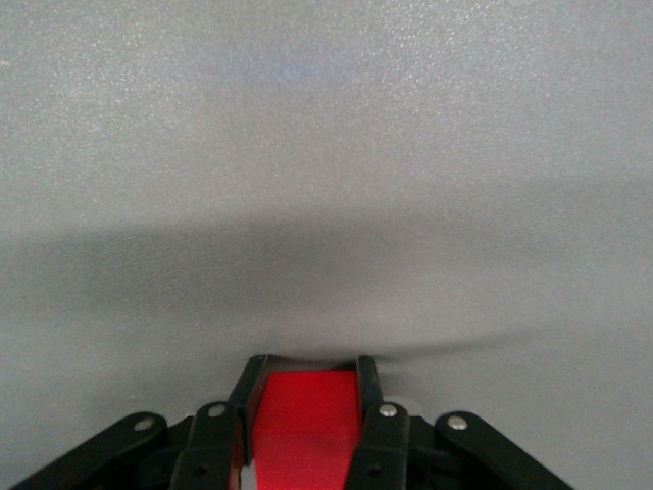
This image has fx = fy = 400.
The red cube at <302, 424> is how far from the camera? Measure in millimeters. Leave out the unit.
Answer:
122
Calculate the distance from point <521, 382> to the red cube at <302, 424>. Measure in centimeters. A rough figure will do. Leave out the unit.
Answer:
9
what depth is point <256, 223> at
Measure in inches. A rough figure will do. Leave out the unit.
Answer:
5
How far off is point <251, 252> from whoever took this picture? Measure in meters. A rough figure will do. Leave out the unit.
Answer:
0.14
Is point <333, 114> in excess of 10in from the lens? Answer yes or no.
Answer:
No
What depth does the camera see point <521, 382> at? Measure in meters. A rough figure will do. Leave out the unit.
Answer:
0.15
